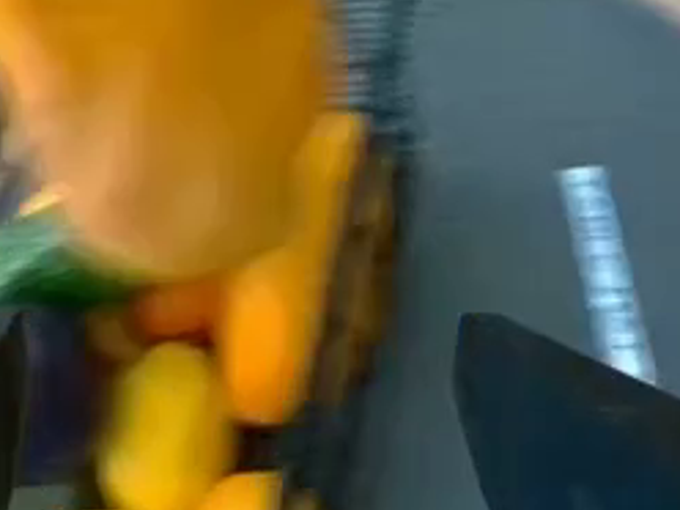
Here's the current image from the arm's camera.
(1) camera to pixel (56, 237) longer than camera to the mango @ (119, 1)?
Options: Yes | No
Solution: Yes
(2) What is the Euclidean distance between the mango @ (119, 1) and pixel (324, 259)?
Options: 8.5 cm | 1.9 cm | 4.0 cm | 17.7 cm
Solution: 17.7 cm
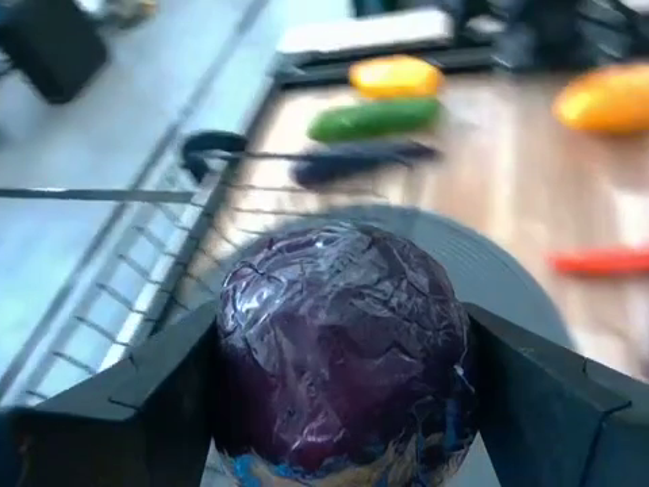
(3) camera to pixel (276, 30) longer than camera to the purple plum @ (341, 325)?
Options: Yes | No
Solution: Yes
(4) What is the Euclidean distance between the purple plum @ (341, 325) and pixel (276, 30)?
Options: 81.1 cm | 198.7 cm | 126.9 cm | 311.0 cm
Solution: 311.0 cm
